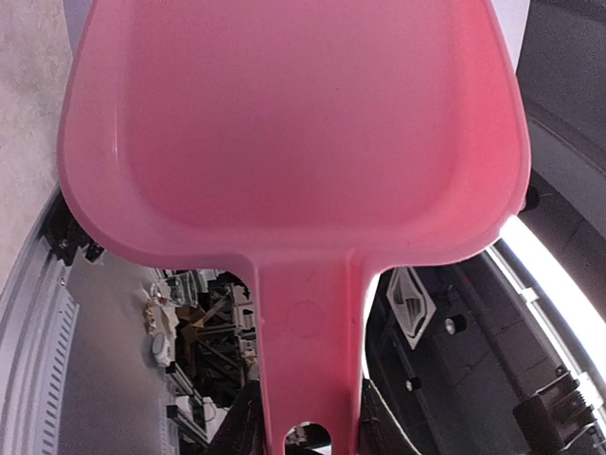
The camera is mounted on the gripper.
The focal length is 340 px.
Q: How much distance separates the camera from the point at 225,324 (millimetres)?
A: 3575
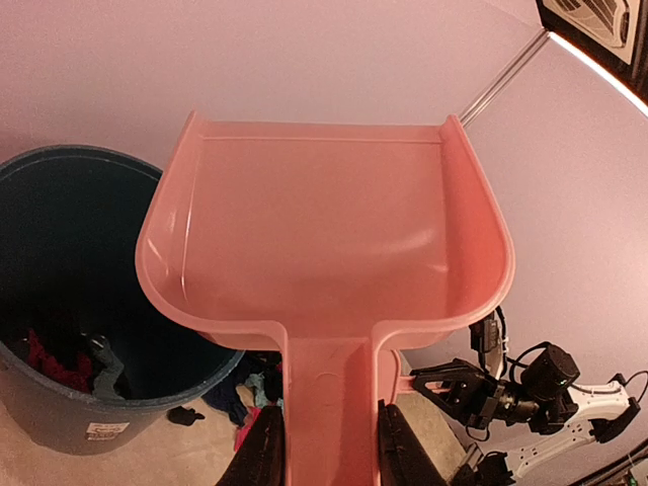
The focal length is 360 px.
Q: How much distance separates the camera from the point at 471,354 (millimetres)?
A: 887
